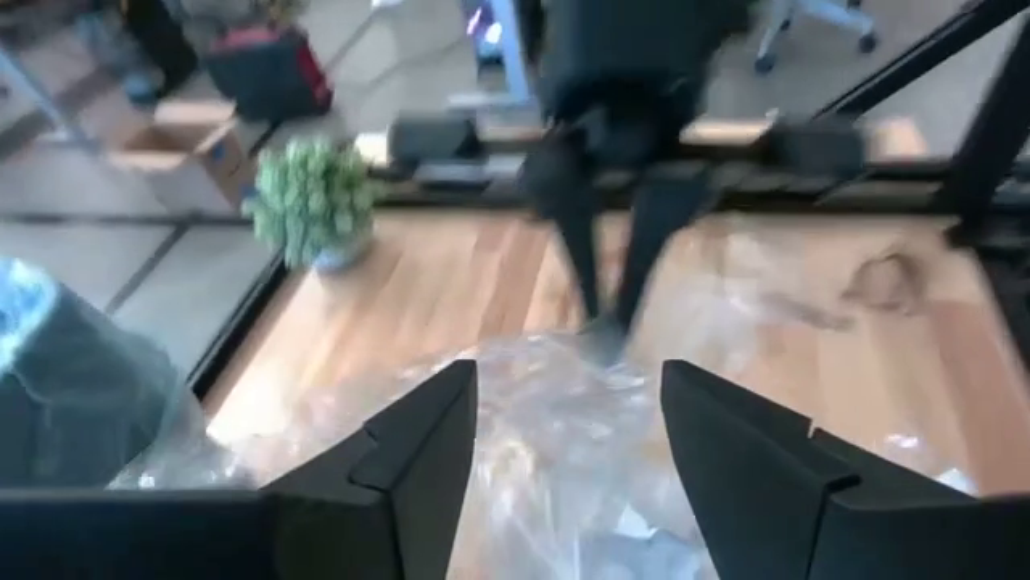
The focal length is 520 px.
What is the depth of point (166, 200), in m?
2.151
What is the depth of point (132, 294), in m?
1.934
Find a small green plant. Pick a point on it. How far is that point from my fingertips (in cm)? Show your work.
Where the fingertips would meet: pixel (567, 385), depth ≈ 11.0 cm
Small green plant: pixel (309, 208), depth ≈ 54.2 cm
Forward = object depth - fingertip depth = 54.2 - 11.0 = 43.2 cm
Right of the fingertips ≈ -22.8 cm
Down from the fingertips ≈ -10.9 cm
Distance = √(forward² + right² + down²) = √(43.2² + (-22.8)² + (-10.9)²) = 50.0 cm
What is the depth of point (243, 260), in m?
1.941
